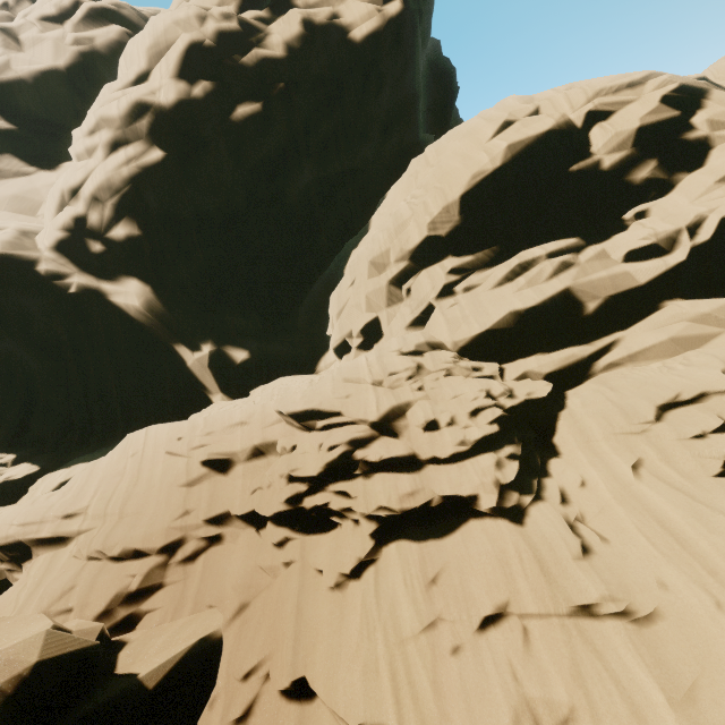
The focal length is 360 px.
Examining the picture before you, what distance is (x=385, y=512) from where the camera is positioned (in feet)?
28.9

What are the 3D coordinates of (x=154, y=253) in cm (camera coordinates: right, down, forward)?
(-1312, -690, 2288)

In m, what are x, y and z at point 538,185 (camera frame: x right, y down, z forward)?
(6.88, -6.92, 14.16)

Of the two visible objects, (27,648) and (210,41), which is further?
(210,41)

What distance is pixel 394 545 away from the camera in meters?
8.88

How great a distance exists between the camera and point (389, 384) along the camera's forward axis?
12359 millimetres

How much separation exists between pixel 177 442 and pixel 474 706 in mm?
11845

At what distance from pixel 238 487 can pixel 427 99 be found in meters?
51.8

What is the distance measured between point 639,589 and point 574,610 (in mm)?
1273

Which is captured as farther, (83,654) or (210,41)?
(210,41)

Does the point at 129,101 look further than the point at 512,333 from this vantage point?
Yes

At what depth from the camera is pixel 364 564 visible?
8.80 metres

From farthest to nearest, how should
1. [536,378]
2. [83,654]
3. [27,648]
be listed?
1. [536,378]
2. [83,654]
3. [27,648]

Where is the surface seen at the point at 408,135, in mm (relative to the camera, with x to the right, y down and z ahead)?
(3807, -18846, 30078)

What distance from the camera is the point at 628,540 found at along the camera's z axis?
25.5 feet

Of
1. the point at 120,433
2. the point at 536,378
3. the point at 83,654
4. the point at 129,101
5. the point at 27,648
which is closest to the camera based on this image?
the point at 27,648

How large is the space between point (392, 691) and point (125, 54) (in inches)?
1659

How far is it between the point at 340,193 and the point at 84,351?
2048 centimetres

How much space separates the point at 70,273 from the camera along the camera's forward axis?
70.9 feet

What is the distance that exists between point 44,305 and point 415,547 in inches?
979

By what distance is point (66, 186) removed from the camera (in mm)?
23172

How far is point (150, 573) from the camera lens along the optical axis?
10.7 meters

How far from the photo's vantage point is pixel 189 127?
77.1 feet
